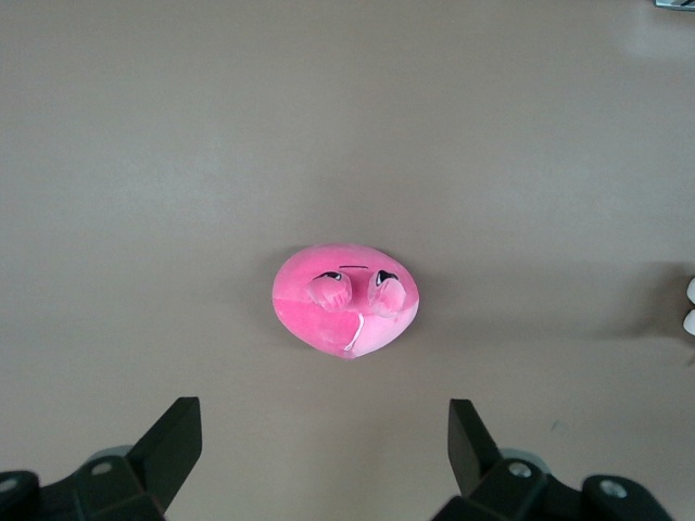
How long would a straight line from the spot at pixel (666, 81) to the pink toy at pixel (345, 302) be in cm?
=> Approximately 59.0cm.
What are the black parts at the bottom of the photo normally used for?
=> They are gripper fingers, used for grasping and holding objects.
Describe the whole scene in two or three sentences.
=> A pink plush toy with a sleepy-looking face lies on a plain greyish surface. Two black gripper fingers reach in from the bottom corners. Small parts of other objects show at the right edge, including something white and rounded.
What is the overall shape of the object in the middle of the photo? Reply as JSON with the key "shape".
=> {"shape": "rounded"}
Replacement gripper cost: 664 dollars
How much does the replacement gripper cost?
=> The replacement gripper costs 664 dollars.
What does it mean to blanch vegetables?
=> Boil briefly, then cool in ice water
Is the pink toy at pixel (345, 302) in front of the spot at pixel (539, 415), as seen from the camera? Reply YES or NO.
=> YES.
